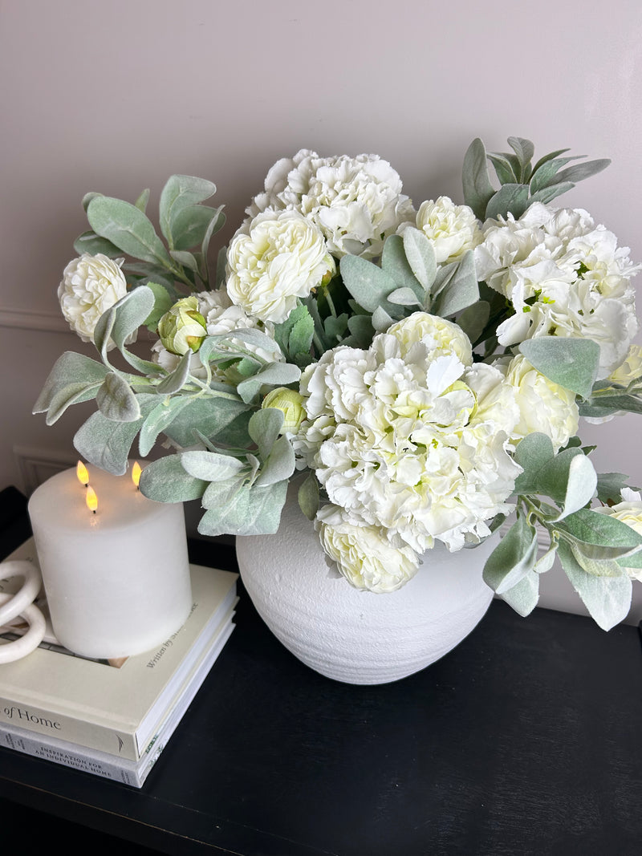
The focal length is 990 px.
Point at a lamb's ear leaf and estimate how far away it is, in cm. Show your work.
Pixel: (565, 361)
Opposite edges: (522, 342), (597, 375)
Size in the image = √((597 - 522)² + (375 - 342)²) = 82 px
Actual size ≈ 6.1 cm
Distance from the camera = focal length · actual size / size in the image = 990 · 6.1 / 82 = 73.6 cm
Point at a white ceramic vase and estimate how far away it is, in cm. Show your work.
Pixel: (357, 614)
Opposite edges: (244, 583), (475, 624)
Size in the image = √((475 - 244)² + (624 - 583)²) = 235 px
Actual size ≈ 21.8 cm
Distance from the camera = focal length · actual size / size in the image = 990 · 21.8 / 235 = 91.8 cm
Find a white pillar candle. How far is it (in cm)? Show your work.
Pixel: (111, 564)
Opposite edges: (71, 470), (146, 650)
Size in the image = √((146 - 71)² + (650 - 470)²) = 195 px
Actual size ≈ 19.2 cm
Distance from the camera = focal length · actual size / size in the image = 990 · 19.2 / 195 = 97.5 cm
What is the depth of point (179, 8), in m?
1.027
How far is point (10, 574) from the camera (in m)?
1.075
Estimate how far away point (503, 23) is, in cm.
94.3
